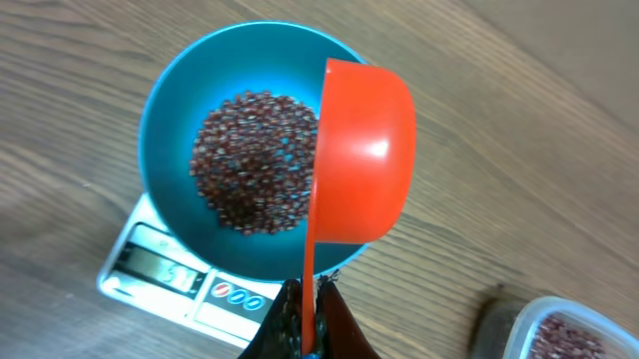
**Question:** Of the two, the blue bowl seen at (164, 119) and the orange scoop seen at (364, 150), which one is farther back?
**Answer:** the blue bowl

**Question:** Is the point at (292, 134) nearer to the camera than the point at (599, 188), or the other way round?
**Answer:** the point at (292, 134)

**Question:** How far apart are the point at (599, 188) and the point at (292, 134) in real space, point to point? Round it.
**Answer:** 0.41 metres

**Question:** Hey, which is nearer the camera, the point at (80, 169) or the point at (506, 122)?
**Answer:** the point at (80, 169)

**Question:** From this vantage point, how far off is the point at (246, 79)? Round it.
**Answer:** 0.24 metres

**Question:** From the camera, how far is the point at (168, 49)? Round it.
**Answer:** 0.29 metres

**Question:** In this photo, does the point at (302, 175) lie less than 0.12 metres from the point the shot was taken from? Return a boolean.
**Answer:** false

